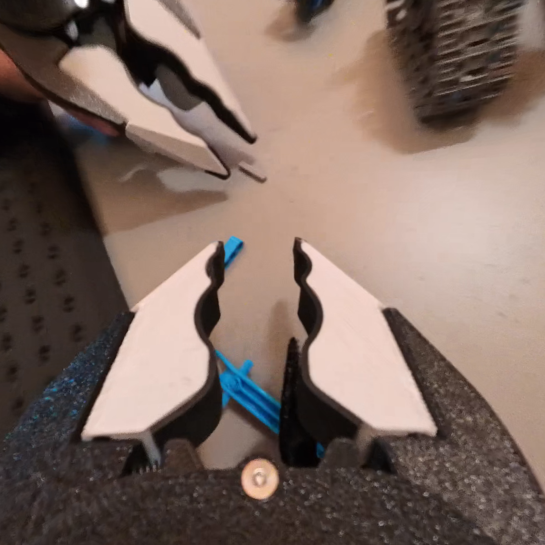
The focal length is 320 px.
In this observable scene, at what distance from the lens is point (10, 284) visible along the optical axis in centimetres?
20.9

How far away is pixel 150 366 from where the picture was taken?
0.075 meters

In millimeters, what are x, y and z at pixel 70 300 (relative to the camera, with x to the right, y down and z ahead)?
(-128, 18, 196)

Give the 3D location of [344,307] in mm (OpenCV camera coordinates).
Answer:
(21, 11, 95)

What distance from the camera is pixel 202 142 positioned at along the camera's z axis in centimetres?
19.1

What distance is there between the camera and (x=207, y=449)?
0.558 ft

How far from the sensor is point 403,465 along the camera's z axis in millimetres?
57

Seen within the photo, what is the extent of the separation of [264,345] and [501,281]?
13.1cm

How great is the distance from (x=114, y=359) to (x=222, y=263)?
0.196ft

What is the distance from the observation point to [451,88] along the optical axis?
0.580 feet

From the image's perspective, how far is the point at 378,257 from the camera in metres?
0.187

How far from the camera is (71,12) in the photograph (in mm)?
160

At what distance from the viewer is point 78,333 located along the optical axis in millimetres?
187

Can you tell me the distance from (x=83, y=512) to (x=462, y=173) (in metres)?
0.225

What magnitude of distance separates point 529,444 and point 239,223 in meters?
0.190

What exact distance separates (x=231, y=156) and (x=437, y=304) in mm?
169

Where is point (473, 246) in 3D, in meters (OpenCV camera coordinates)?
(0.111, -0.014, 0.178)
